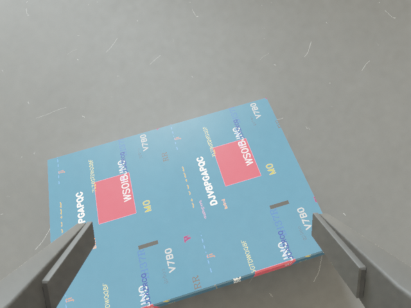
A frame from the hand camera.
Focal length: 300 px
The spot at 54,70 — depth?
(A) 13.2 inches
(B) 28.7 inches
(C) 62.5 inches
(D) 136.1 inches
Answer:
(A)
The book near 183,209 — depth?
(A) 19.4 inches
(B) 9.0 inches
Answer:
(B)
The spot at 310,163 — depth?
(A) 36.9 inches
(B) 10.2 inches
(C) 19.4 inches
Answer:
(B)
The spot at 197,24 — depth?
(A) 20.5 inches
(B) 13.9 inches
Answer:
(B)
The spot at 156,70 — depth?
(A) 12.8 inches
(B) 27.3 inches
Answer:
(A)
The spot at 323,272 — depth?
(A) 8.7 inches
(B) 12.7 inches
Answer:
(A)
